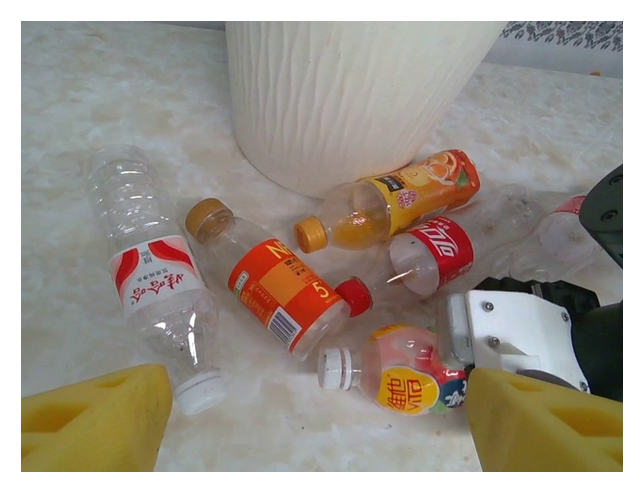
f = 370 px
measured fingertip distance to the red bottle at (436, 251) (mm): 247
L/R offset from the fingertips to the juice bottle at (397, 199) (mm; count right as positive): 72
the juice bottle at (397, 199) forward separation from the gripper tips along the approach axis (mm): 257
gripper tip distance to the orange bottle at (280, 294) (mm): 182
